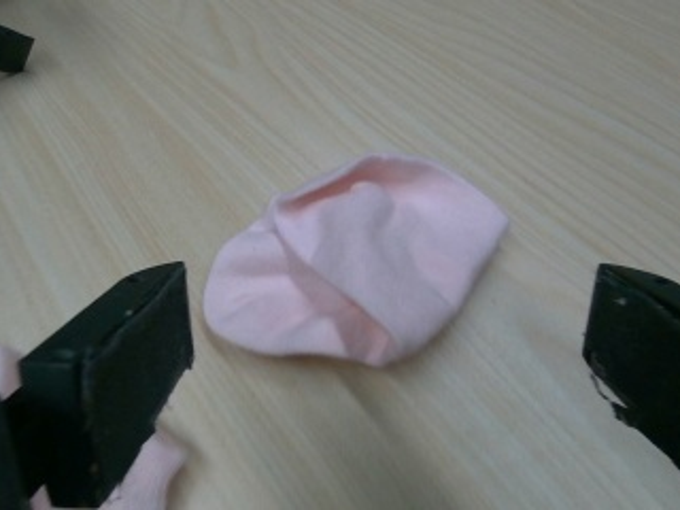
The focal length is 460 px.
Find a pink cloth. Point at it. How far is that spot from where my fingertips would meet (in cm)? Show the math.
Where the fingertips would meet: at (382, 281), depth ≈ 11.2 cm
Pink cloth: at (341, 281), depth ≈ 15.5 cm
Forward = object depth - fingertip depth = 15.5 - 11.2 = 4.3 cm
Right of the fingertips ≈ -1.0 cm
Down from the fingertips ≈ 0.3 cm
Straight-line distance = √(forward² + right² + down²) = √(4.3² + (-1.0)² + 0.3²) = 4.4 cm
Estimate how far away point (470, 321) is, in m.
0.175
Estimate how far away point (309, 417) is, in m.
0.158
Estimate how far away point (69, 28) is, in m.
0.275
